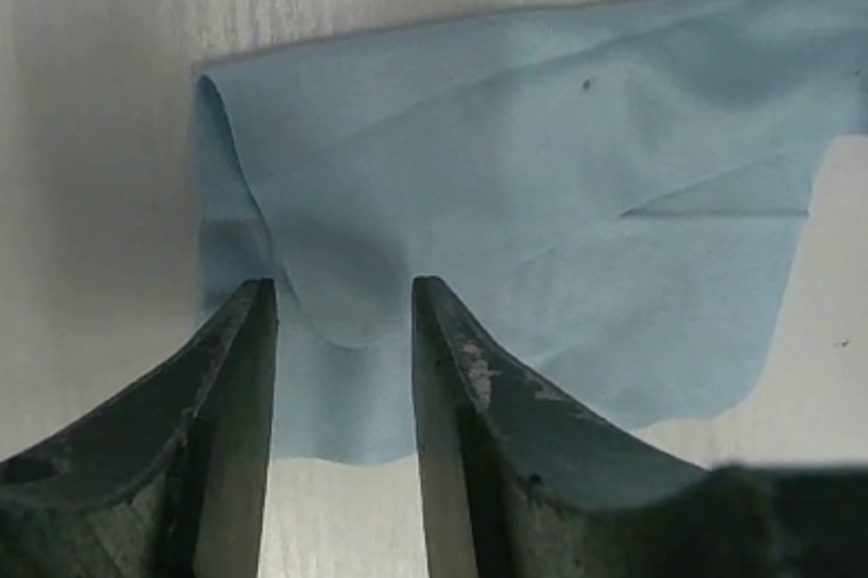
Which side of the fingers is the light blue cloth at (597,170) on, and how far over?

Right 5.0 centimetres.

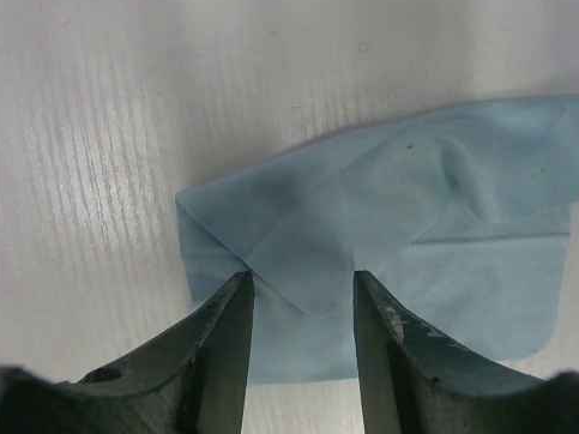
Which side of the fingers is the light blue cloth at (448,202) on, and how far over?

Right 5.0 centimetres.

